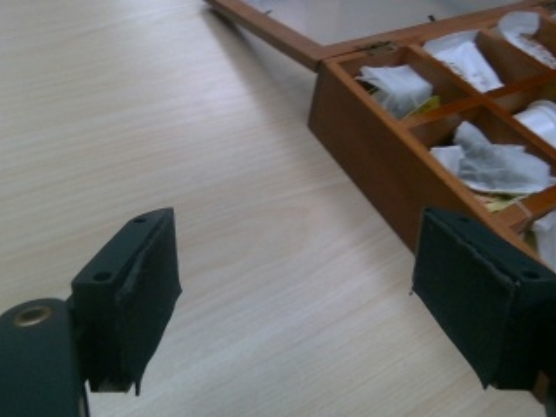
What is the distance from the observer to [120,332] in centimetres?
6.6

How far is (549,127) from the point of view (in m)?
0.21

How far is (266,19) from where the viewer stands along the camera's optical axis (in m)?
0.28

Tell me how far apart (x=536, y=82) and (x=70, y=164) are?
0.28 metres

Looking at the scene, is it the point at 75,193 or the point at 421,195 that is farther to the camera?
the point at 75,193

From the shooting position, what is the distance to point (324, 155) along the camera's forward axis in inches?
9.64

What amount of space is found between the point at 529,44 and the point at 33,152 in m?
0.34

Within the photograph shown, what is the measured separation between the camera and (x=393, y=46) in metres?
0.24

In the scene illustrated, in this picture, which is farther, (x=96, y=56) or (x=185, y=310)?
(x=96, y=56)

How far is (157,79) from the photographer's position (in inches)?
10.86

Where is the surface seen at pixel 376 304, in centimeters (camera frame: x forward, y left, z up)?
(18.6, -4.8, -4.7)

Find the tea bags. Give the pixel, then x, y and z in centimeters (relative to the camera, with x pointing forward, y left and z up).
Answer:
(490, 165), at (18.3, -10.1, 2.0)

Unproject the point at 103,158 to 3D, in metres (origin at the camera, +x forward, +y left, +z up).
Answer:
(0.223, 0.106, 0.030)

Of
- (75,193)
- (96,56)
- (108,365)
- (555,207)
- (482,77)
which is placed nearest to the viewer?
(108,365)

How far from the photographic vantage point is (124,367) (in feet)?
0.22

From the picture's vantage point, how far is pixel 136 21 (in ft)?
1.06

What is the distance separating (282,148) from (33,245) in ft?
0.50

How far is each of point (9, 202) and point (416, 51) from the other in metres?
0.25
